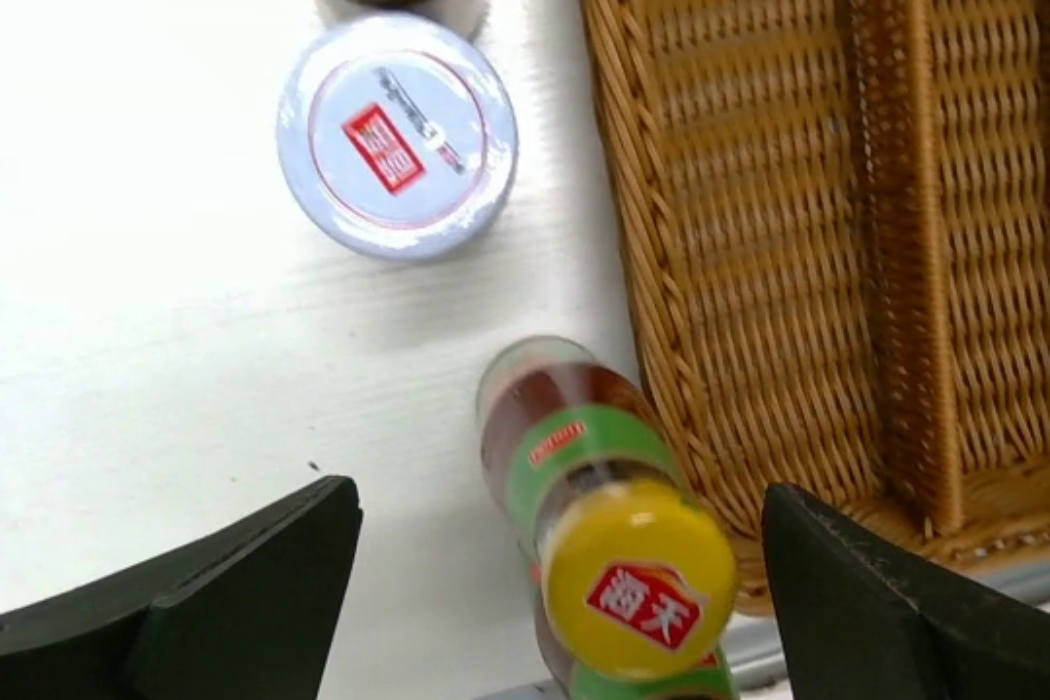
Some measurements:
1. Please compare the wicker tray and the grey-lidded jar located at 396,121 and say which is nearer to the camera.
the grey-lidded jar
2. Is the grey-lidded jar located at 396,121 more than 4 in wide, edge to edge? Write 1 for yes and 0 for no.
0
